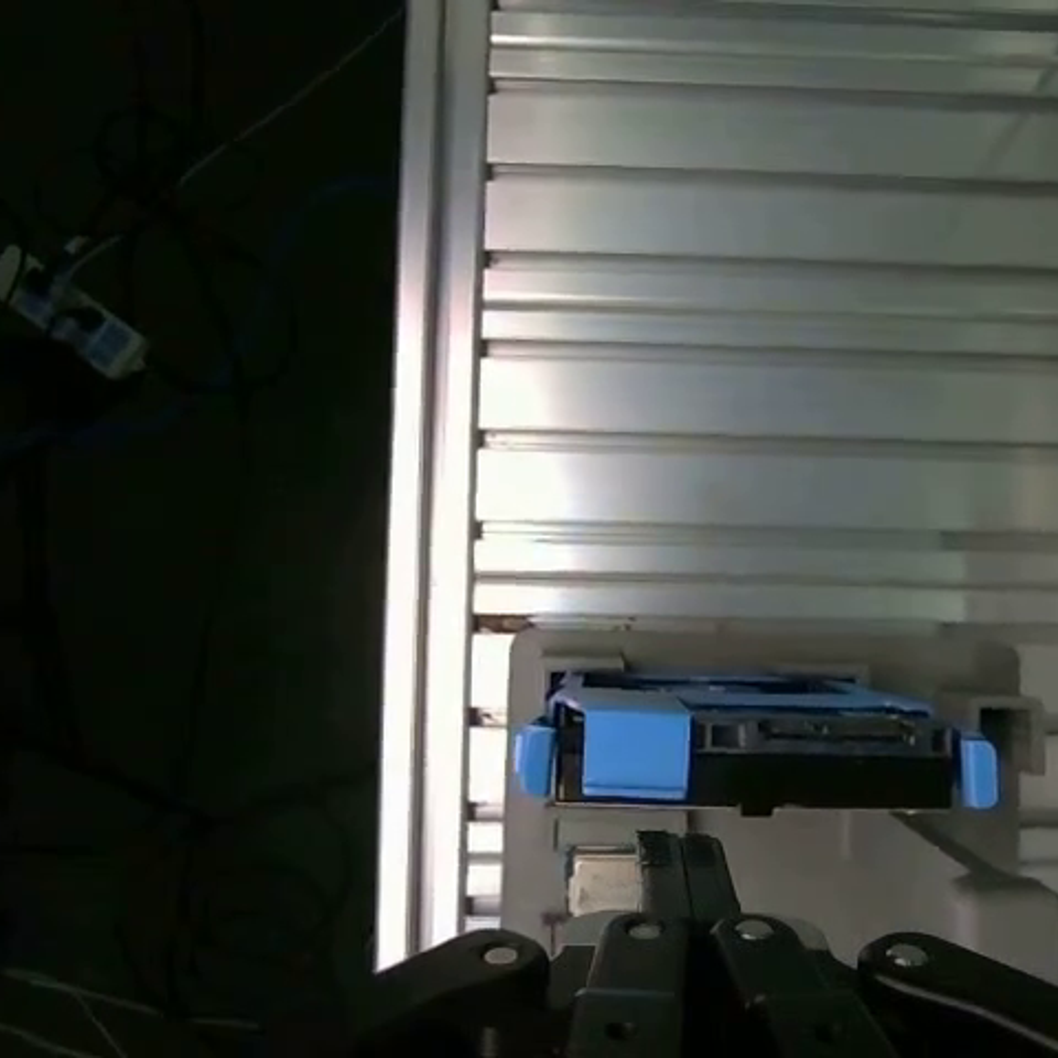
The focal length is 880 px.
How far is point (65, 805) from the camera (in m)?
1.156
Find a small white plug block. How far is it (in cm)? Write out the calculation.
Pixel: (60, 309)
Endpoints: (52, 336), (83, 293)
Size in pixels = sqrt((83 - 52)**2 + (336 - 293)**2) = 53 px
Physical size ~ 7.2 cm
Depth = focal length * physical size / size in pixels = 880 * 7.2 / 53 = 119.5 cm
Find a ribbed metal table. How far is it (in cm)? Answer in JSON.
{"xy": [843, 331], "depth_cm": 38.4}
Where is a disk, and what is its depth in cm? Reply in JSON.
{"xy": [765, 748], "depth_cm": 21.8}
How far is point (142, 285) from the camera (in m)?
1.197
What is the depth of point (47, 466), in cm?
117.4
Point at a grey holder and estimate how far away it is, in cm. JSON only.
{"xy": [580, 664], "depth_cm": 33.5}
